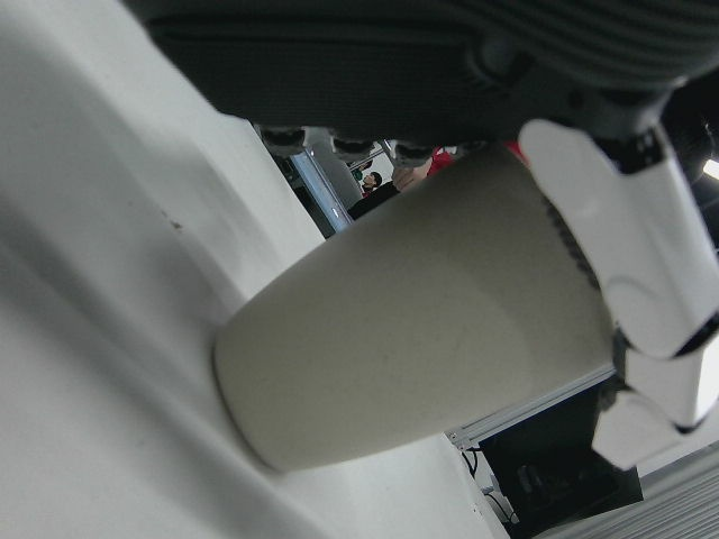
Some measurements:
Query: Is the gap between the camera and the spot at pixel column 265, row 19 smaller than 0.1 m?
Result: Yes.
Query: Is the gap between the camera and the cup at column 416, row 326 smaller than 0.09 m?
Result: No.
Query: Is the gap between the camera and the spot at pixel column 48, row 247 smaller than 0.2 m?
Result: Yes.
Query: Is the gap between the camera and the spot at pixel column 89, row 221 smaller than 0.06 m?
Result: No.
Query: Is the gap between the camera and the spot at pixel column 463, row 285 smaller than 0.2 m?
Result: Yes.
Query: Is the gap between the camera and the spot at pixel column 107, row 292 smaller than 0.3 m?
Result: Yes.
